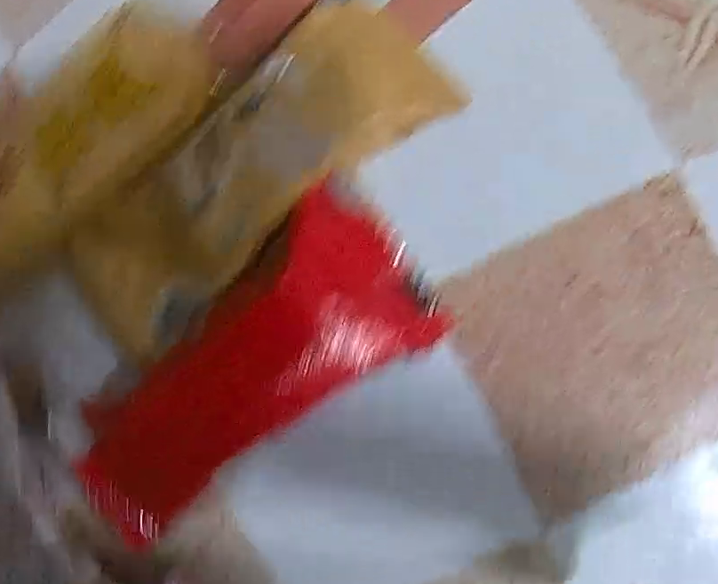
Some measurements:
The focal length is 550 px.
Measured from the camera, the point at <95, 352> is 0.134 m away.
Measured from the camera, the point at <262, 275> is 0.115 m away.
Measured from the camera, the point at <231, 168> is 0.119 m away.
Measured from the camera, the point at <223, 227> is 0.120 m away.
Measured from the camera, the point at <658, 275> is 0.112 m away.
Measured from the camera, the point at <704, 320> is 0.110 m away.
